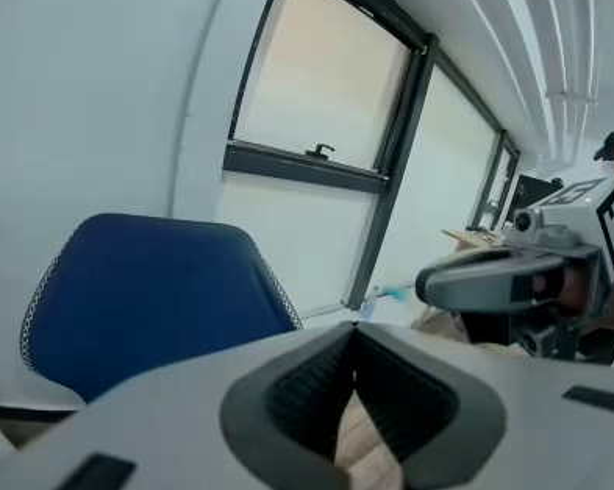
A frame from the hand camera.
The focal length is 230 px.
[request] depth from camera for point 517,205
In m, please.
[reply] 1.277 m
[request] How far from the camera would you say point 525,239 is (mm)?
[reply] 154 mm
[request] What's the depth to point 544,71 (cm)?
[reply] 82.8 cm
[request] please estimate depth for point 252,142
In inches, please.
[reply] 33.2 in
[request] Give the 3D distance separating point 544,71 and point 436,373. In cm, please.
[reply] 211.3 cm
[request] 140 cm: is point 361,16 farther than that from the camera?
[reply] nope
